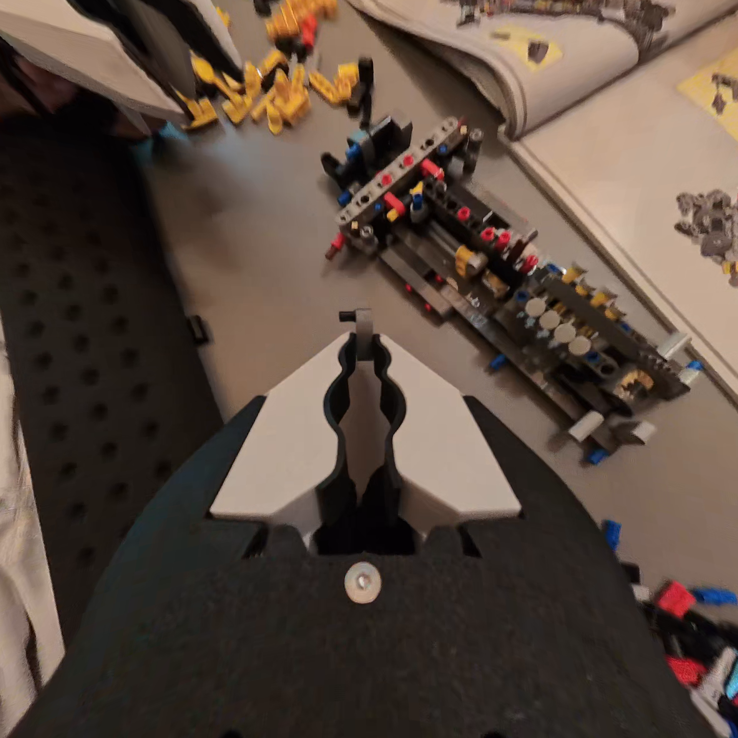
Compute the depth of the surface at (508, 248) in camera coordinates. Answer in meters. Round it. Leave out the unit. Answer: 0.15
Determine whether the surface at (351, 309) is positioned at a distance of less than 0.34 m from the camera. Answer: Yes.
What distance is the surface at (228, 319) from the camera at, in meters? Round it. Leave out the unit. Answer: 0.19
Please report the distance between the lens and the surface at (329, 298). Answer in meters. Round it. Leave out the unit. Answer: 0.19
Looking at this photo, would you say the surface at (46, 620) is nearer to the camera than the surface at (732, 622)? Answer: No.
